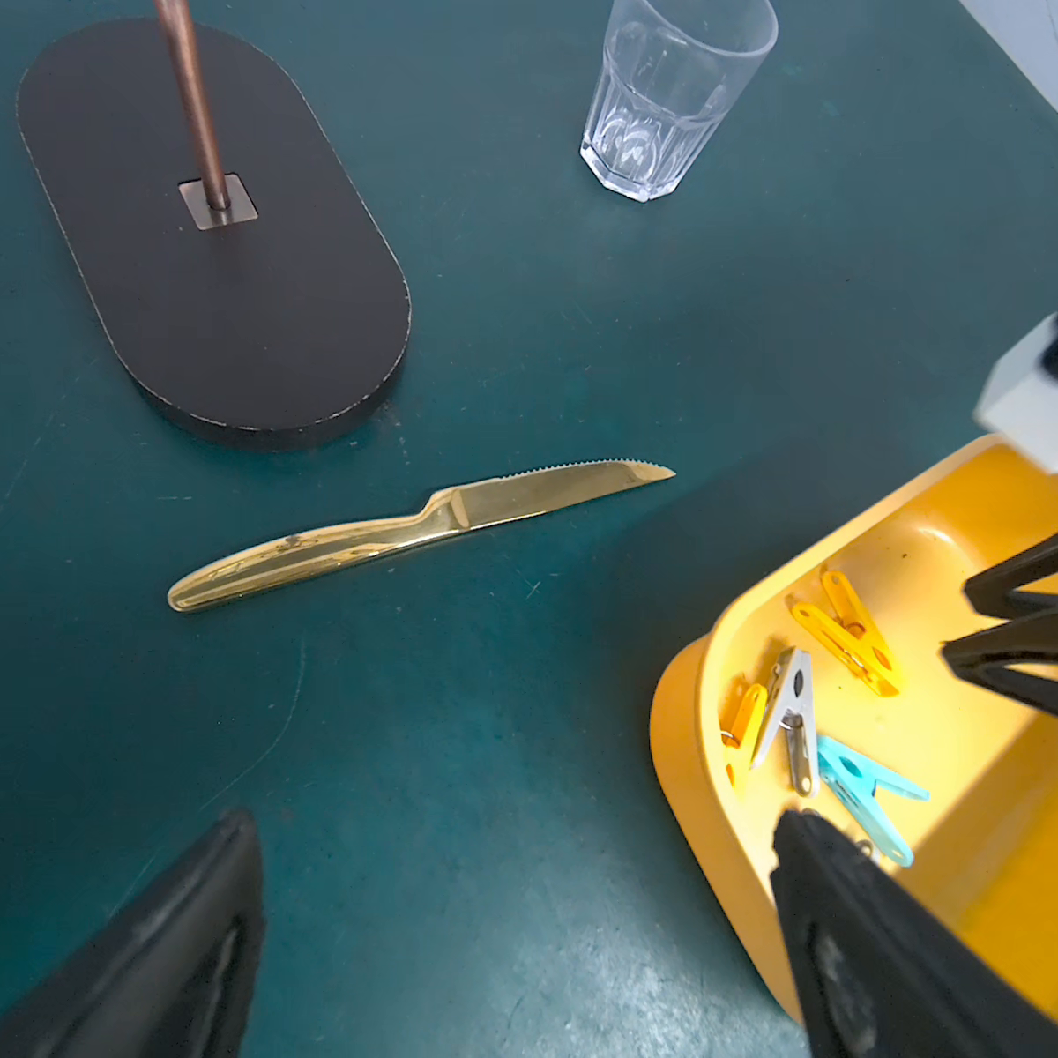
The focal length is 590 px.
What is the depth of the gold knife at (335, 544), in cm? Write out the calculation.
True size ≈ 19.7 cm
Edge pixels: (169, 591), (637, 461)
Size in the image = √((637 − 169)² + (591 − 461)²) = 486 px
Distance from the camera = focal length × true size / size in the image = 590 × 19.7 / 486 = 23.9 cm
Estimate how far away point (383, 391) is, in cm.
24.9
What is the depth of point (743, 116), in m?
0.406
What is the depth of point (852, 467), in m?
0.318
